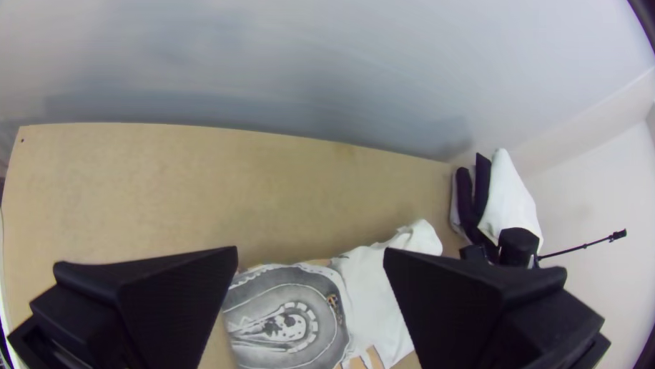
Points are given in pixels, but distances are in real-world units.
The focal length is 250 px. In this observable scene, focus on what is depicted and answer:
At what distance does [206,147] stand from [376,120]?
16.69 inches

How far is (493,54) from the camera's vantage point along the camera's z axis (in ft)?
1.24

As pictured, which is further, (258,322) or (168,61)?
(168,61)

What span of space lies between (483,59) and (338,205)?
1.414 feet

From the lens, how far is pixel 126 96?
1.119 ft

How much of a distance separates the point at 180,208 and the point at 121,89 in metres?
0.30

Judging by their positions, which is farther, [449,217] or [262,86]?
[449,217]

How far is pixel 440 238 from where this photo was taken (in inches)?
19.48

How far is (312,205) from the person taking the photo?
363mm

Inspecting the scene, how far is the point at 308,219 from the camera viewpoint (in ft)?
1.16

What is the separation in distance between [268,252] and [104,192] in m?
0.24

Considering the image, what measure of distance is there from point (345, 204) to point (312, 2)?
1.024ft

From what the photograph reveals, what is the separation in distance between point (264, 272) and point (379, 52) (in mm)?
391

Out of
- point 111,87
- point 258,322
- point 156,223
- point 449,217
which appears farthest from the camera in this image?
point 449,217

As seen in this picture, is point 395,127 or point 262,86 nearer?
point 262,86

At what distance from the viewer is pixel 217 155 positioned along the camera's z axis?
0.31 meters

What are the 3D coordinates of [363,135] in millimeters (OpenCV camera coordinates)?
(99, -134, 658)

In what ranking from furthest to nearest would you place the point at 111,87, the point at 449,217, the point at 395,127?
the point at 395,127 → the point at 449,217 → the point at 111,87

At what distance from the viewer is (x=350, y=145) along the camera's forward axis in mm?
440

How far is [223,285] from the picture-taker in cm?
8.6

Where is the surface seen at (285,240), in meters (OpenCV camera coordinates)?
(-0.056, 0.076, 0.325)

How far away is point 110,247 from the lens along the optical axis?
0.665 ft

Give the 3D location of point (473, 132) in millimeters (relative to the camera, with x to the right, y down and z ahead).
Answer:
(485, -174, 705)
